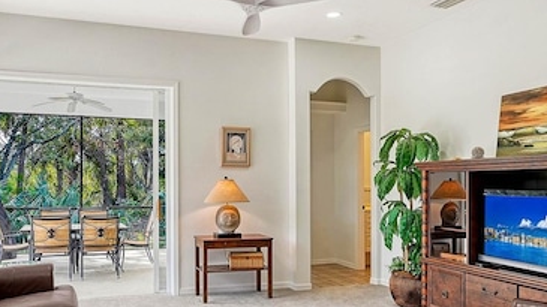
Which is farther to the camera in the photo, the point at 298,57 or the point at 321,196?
the point at 321,196

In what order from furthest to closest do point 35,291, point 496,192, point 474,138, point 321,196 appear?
point 321,196
point 474,138
point 496,192
point 35,291

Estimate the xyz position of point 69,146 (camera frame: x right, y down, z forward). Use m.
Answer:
(-3.53, -0.13, 8.20)

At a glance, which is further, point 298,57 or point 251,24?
point 298,57

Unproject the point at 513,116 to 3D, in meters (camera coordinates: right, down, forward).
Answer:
(2.02, -0.30, 4.31)

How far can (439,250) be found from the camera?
4.36m

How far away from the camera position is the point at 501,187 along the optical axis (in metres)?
4.21

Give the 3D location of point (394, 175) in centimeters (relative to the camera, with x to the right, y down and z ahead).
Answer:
(121, 24, 496)

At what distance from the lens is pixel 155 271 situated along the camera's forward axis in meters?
5.19

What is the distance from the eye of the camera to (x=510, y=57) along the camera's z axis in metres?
4.47

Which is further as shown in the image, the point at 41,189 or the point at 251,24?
the point at 41,189

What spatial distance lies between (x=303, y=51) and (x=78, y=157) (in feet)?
15.2

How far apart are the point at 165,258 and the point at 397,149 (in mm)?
2767

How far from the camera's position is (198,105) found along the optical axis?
17.6ft

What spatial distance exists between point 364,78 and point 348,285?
97.7 inches

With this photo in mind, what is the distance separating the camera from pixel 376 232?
5.90 meters

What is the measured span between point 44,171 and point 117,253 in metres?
2.73

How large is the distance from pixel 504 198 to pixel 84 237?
4.81 meters

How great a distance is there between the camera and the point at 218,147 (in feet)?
17.7

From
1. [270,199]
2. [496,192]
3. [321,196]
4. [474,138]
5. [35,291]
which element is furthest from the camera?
[321,196]

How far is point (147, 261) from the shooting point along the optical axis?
7.33 meters

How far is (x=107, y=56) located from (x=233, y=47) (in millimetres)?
1388

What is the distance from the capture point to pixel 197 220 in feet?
17.2
